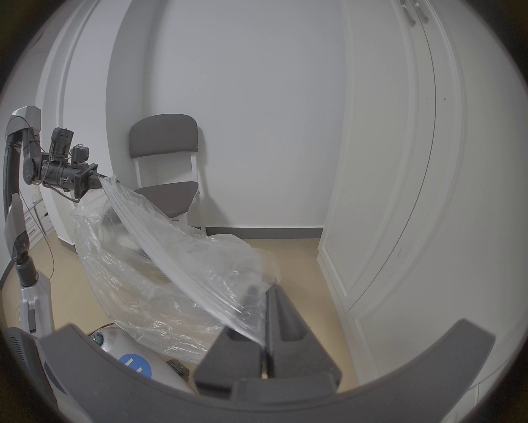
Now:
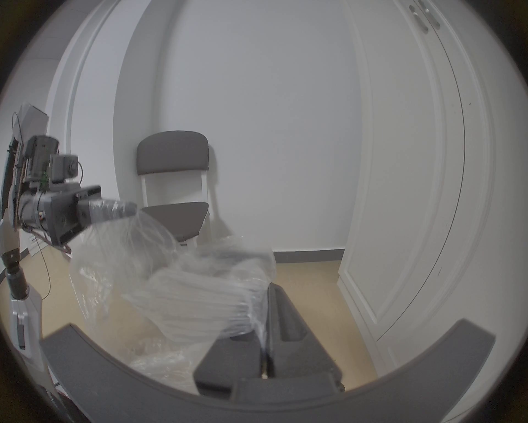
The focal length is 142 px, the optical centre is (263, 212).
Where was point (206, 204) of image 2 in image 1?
[196, 183]
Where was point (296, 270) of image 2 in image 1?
[280, 245]
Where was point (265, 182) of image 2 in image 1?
[251, 163]
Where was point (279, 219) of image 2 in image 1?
[264, 198]
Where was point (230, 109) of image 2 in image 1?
[219, 92]
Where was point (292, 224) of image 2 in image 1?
[277, 203]
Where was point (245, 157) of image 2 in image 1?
[233, 139]
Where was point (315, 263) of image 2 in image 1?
[299, 240]
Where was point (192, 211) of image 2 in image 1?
[182, 191]
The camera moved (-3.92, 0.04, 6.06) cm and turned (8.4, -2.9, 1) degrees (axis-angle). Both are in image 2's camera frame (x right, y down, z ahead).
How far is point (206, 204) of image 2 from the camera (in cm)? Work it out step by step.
Same point in image 1: (196, 183)
Lens distortion: small
Corrected for the turn = (196, 183) rotated by (-8.4, 2.9, -1) degrees = (205, 206)
Parallax in y = 206 - 204 = 2 px, too small to triangulate
Depth: about 66.8 cm
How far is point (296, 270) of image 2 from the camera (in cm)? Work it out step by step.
Same point in image 1: (280, 245)
Lens distortion: small
Corrected for the turn = (280, 245) rotated by (-8.4, 2.9, -1) degrees = (289, 268)
Parallax in x = 289 - 296 = -7 px, too small to triangulate
Depth: about 83.5 cm
